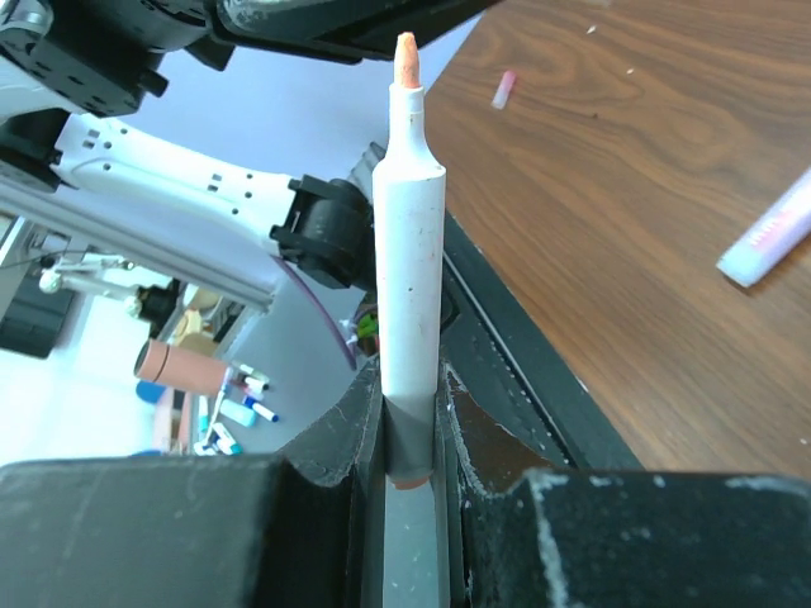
Can you estimate how wide the thin white pen at [408, 242] actually is (meters)?
0.013 m
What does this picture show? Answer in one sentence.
It shows a robot gripper holding a white marker-like object with an orange tip beside a brown table, with a white and black robot arm nearby.
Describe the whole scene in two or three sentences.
A dark gripper holds a white marker-like object with an orange tip upright in front of the camera. To the right is a brown wood-grain tabletop with a pale pinkish tube-shaped object and a small pink and white piece on it. On the left are white and black robot arm parts, with a terracotta-coloured cup and several markers in the background.
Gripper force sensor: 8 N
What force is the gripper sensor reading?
It reads 8 N.
What is the depth value of the thin white pen at [408, 242] (meters)?
0.092 m
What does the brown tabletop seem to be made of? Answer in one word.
Wood
